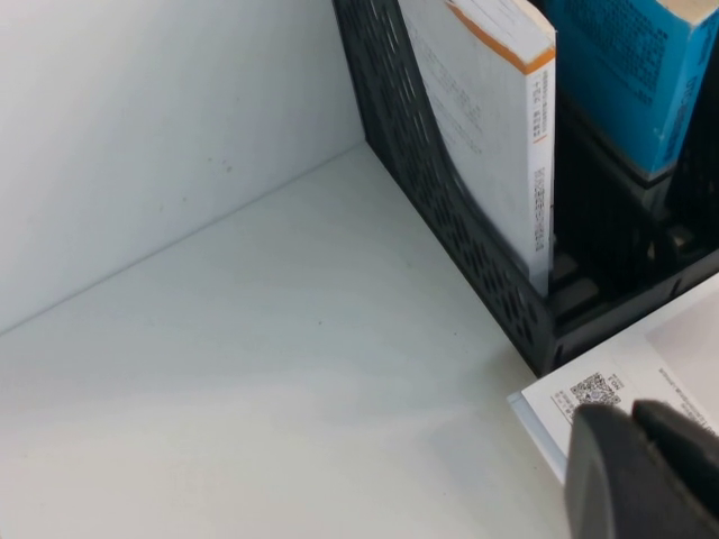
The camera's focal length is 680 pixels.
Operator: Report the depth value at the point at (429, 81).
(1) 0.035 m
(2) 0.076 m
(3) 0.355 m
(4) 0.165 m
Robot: (3)
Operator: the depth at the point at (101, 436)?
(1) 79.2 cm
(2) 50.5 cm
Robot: (2)
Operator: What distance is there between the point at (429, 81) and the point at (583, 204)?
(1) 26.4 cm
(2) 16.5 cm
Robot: (2)
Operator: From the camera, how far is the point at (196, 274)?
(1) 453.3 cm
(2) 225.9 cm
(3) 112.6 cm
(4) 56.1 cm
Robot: (4)
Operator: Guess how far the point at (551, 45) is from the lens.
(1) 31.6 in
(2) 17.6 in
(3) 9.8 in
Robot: (3)
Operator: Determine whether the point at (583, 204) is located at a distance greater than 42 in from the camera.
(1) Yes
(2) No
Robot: (2)
